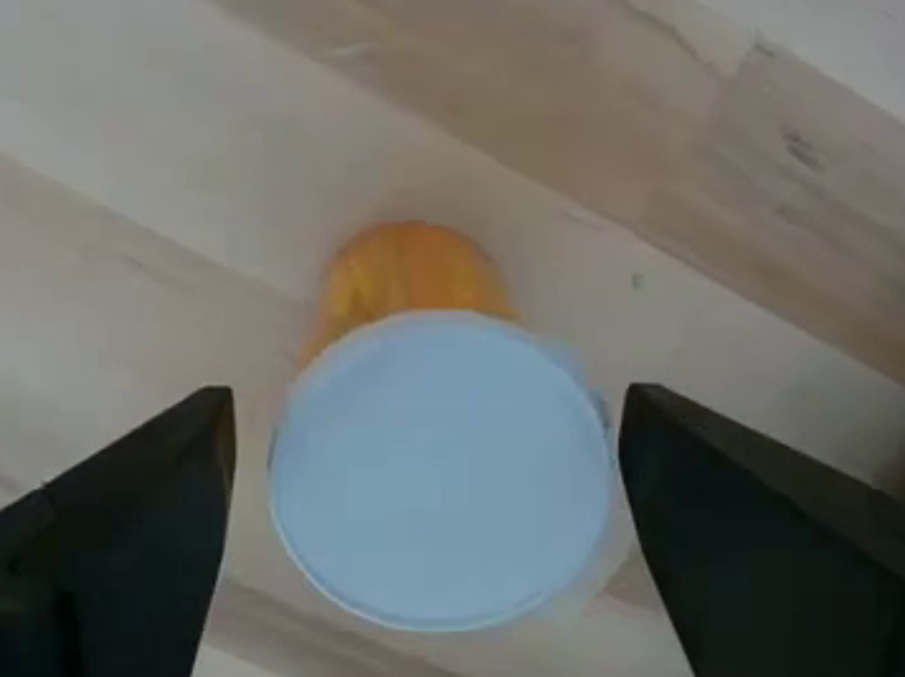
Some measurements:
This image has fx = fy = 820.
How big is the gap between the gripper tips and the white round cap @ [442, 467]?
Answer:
The gap is 0.3 in.
